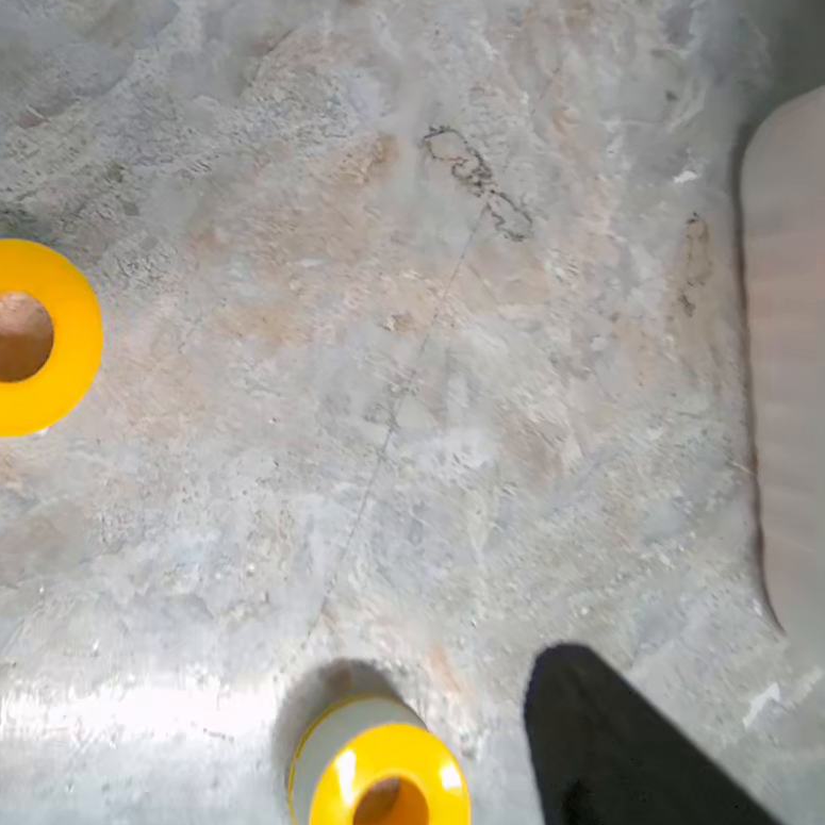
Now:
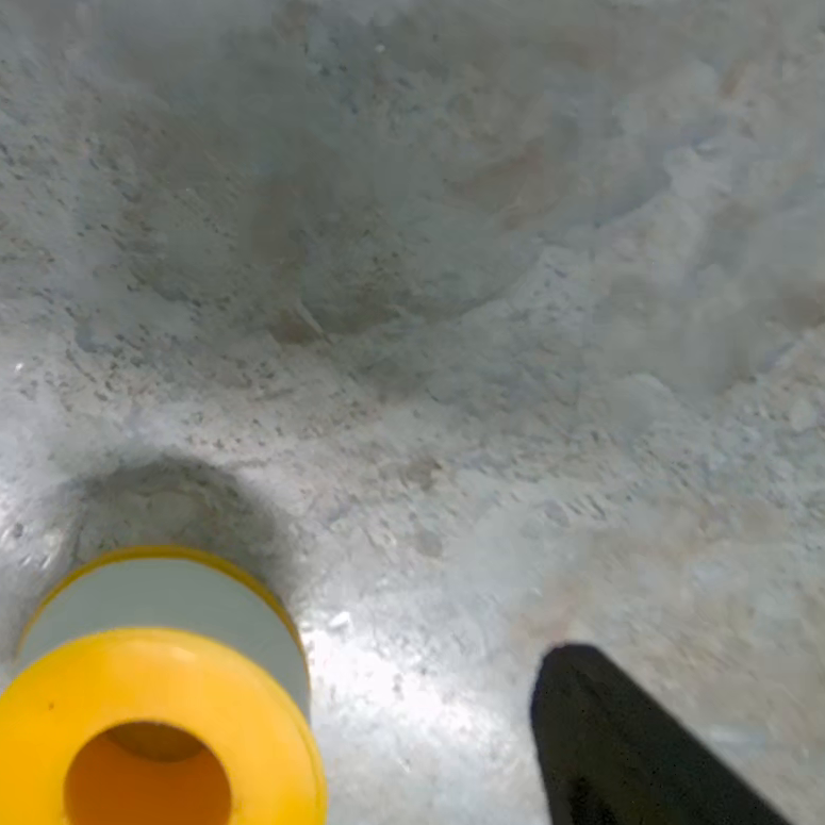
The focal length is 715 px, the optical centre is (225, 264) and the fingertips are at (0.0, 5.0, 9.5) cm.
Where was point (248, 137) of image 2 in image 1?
out of view
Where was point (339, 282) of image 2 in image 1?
[44, 91]
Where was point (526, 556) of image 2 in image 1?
[180, 200]
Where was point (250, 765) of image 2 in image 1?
[58, 303]
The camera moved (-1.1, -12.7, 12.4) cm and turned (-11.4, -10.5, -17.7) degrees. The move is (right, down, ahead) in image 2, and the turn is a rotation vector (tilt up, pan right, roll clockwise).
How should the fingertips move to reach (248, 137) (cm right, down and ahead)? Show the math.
Match in image 1: out of view, so can't triangulate
Depth: about 13.1 cm
Right of the camera = (x - centre x) * depth / focal length = (248 - 225) * 13.1 / 715 = 0.4 cm
Down from the camera = (y - centre y) * depth / focal length = (137 - 264) * 13.1 / 715 = -2.3 cm
From the fingertips = (right, down, depth) - fingertips = (0.4, -2.3, 13.1) - (0.0, 5.0, 9.5) = (0.4, -7.3, 3.6) cm
If I closed now, would that point be between the fingertips? no
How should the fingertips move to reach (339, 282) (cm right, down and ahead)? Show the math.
Match in image 1: (44, 91)
Lens distortion: small
Without the rotation = (44, 91) rotated by (11.4, 10.5, 17.7) degrees = (255, -92)
Parallax in y = -92 - 282 = -374 px
Pixels from centre = -92 - 264 = -356 px
Depth = (focal length * move down - pixels from centre * move ahead) / parallax = (715 * (-12.7) - (-356) * 12.4) / (-374) = (-9080.5 - (-4414.4)) / (-374) = -4666.1 / (-374) = 12.5 cm
Right of the camera = (x - centre x) * depth / focal length = (339 - 225) * 12.5 / 715 = 2.0 cm
Down from the camera = (y - centre y) * depth / focal length = (282 - 264) * 12.5 / 715 = 0.3 cm
From the fingertips = (right, down, depth) - fingertips = (2.0, 0.3, 12.5) - (0.0, 5.0, 9.5) = (2.0, -4.7, 3.0) cm
If I closed now, would that point be between the fingertips? no
